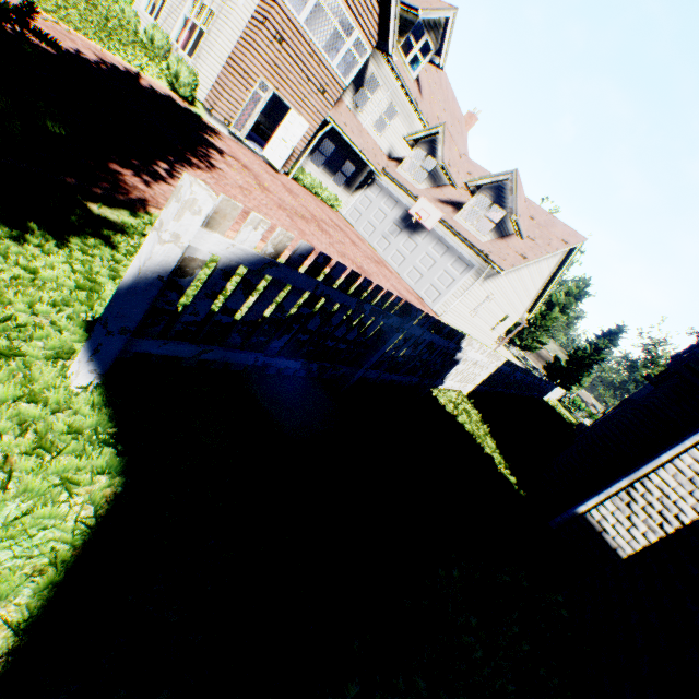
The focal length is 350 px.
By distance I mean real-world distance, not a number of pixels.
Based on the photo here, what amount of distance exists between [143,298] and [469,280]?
657 inches

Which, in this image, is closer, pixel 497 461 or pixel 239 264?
pixel 239 264

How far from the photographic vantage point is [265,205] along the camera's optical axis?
10.0 metres

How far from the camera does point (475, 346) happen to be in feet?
19.8

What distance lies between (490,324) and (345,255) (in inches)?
532

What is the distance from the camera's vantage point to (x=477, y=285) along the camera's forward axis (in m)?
16.6

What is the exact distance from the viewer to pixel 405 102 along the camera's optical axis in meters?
18.8

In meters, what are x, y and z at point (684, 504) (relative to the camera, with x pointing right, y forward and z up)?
(4.49, 4.69, -2.07)

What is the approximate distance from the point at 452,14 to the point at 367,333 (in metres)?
20.7

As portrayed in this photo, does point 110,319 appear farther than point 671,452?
No

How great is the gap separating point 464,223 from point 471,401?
39.6ft

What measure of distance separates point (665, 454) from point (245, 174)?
40.5ft

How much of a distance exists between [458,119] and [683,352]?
2179 centimetres

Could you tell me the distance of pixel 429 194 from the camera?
19.0 metres

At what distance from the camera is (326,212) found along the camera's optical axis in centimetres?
1773

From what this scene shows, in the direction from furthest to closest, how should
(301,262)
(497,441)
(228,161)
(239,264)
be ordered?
(228,161), (497,441), (301,262), (239,264)

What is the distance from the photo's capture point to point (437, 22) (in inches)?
664

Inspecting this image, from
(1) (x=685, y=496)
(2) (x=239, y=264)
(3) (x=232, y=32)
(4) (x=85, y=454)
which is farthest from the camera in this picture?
(3) (x=232, y=32)

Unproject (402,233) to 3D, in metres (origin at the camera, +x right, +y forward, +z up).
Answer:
(2.90, 19.16, 6.38)

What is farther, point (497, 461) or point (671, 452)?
point (497, 461)

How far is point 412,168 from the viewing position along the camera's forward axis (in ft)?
67.6

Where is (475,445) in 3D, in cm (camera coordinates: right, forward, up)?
(228, 631, -173)

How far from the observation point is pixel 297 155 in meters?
16.5
